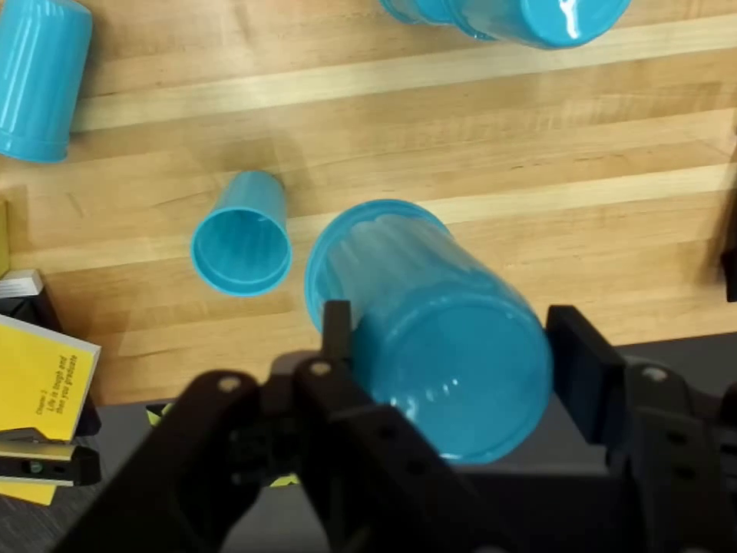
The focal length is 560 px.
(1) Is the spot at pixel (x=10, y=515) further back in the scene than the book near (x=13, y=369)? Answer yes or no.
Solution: yes
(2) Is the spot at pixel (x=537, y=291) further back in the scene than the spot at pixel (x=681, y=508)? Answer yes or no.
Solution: yes
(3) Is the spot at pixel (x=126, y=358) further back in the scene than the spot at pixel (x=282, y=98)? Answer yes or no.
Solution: yes
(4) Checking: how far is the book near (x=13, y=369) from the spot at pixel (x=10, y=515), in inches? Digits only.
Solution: 64.3
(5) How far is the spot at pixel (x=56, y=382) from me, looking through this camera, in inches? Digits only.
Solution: 21.2
